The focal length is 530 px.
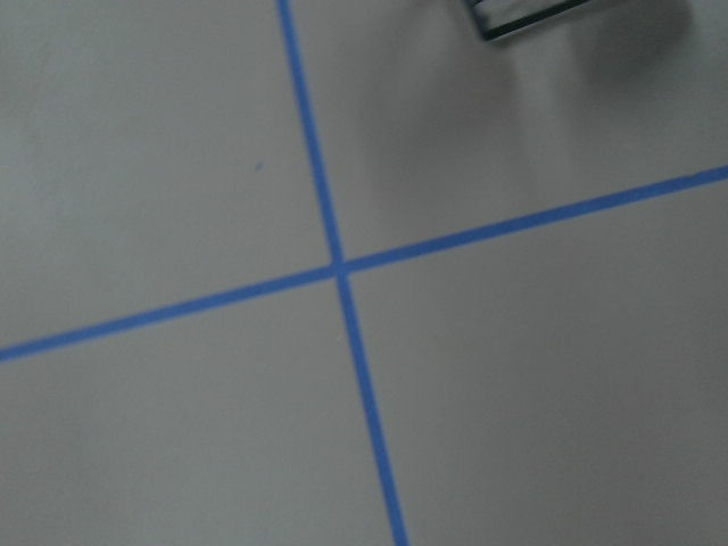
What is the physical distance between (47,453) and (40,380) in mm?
55

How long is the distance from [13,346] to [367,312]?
274 mm

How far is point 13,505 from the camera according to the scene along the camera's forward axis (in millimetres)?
394

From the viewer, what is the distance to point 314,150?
404 mm

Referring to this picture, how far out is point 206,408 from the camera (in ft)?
1.290

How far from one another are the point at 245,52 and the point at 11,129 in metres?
0.196

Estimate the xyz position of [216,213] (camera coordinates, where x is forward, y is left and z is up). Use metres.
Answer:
(0.404, 0.113, 0.047)

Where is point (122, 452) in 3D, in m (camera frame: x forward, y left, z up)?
(0.394, 0.180, -0.132)

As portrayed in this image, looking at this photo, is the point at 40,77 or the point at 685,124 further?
the point at 40,77

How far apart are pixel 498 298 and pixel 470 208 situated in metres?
0.070

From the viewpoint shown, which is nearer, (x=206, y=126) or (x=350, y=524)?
(x=350, y=524)

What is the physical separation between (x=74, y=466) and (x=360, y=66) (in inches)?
14.67

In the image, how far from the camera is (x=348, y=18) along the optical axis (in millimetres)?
410

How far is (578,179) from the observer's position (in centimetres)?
39.3

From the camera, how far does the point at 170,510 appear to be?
38.9 cm

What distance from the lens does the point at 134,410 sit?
0.396 metres

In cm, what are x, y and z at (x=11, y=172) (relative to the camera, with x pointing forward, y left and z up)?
(41.5, 27.8, 8.1)

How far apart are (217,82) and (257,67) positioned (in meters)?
0.033

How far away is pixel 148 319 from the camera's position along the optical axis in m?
0.400

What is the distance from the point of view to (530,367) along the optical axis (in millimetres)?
384
